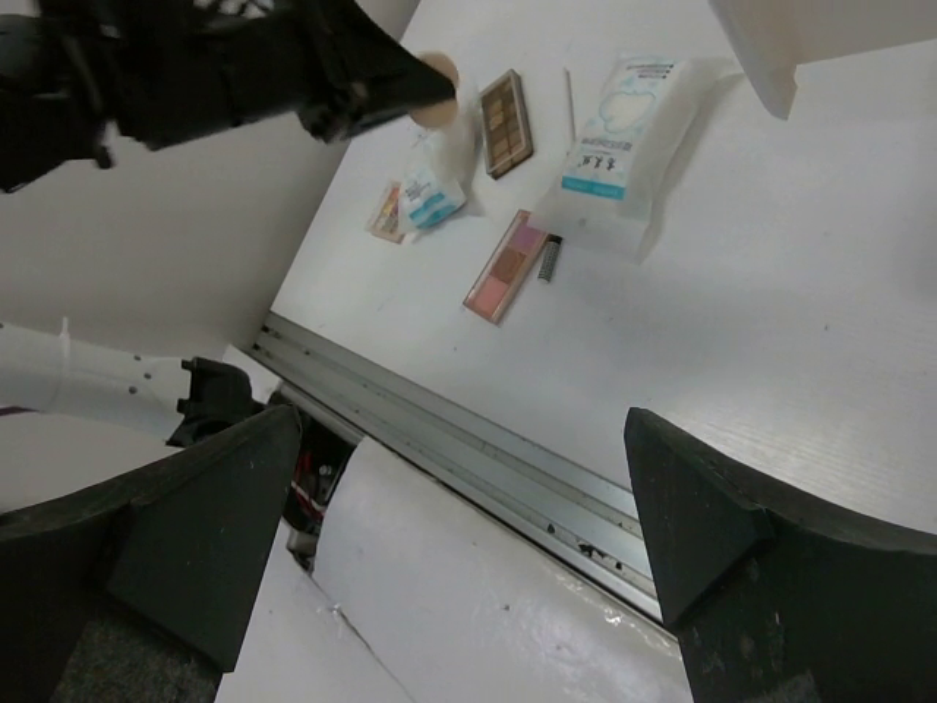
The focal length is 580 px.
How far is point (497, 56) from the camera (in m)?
0.667
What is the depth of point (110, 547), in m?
0.075
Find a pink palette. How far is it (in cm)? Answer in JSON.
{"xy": [489, 299], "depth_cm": 52.5}
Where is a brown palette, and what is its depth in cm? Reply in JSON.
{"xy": [508, 145], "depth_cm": 58.5}
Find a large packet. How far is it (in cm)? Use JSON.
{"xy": [596, 205], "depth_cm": 44.9}
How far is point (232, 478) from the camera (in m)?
0.111
